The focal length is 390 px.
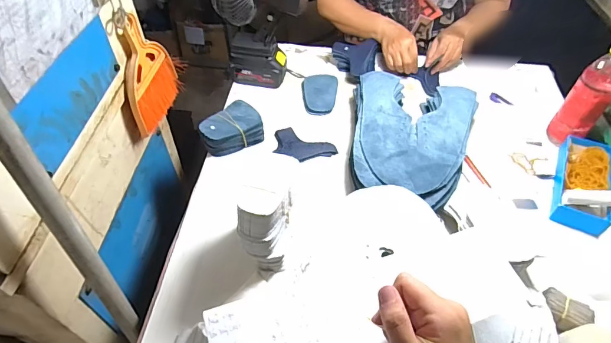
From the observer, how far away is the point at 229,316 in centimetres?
36.8

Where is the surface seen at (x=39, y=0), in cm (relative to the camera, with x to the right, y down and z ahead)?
(-29.1, -18.7, 42.6)

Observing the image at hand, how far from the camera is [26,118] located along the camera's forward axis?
0.43m

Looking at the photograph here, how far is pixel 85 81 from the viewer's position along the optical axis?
545 millimetres

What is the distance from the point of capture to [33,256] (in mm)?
466

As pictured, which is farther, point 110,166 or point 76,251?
point 110,166

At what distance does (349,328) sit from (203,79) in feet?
7.06

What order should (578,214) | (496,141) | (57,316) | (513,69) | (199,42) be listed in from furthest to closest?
(199,42)
(513,69)
(496,141)
(578,214)
(57,316)

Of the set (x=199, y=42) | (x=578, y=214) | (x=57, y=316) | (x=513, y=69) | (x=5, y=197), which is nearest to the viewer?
(x=5, y=197)

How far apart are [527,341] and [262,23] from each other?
700mm

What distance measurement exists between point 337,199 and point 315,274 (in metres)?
0.11

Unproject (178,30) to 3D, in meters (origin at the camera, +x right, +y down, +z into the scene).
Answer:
(-0.730, -0.815, 2.247)

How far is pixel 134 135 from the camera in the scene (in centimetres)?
71.6

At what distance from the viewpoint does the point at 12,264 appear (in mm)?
431

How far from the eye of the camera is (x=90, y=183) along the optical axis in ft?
1.92

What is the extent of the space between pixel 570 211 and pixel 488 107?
0.30 metres

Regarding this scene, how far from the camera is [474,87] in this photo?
0.90 m

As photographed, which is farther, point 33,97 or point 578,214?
point 578,214

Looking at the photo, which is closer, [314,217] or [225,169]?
[314,217]

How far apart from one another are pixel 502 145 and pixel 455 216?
0.953ft

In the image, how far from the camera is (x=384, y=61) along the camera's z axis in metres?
0.88

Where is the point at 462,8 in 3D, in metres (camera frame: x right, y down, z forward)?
(0.430, -0.448, 1.068)

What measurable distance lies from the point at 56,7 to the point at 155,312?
404 mm
